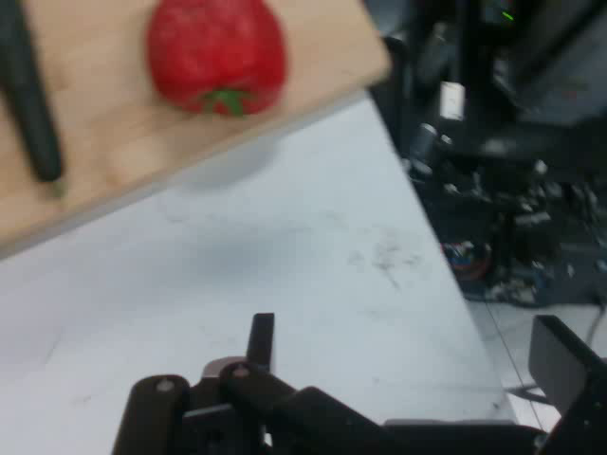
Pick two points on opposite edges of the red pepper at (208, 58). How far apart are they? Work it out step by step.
Physical span ≈ 8.1 cm
Endpoints: (146, 58), (286, 58)
Apparent span = 286 - 146 = 140 px
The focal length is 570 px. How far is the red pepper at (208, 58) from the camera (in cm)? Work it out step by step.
Distance = focal length * physical span / apparent span = 570 * 8.1 / 140 = 33.0 cm
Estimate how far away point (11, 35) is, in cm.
33.0
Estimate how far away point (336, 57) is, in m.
0.371
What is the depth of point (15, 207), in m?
0.347
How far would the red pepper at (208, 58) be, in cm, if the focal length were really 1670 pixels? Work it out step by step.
Distance = focal length * physical span / apparent span = 1670 * 8.1 / 140 = 96.6 cm
